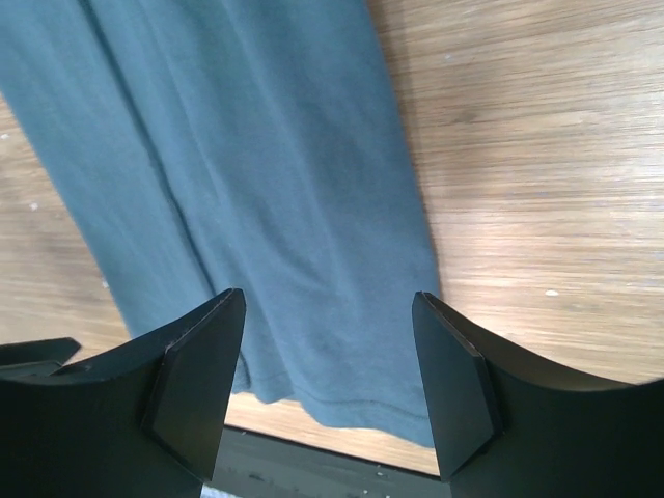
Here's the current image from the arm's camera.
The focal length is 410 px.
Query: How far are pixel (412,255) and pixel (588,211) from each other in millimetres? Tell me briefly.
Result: About 76 millimetres apart.
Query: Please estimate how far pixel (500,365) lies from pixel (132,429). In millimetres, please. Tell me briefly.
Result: The distance is about 67 millimetres.
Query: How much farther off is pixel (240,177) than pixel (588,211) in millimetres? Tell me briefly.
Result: That's about 48 millimetres.
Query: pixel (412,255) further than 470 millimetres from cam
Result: nope
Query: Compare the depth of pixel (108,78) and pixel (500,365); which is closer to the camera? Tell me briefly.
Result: Pixel (500,365) is nearer the lens.
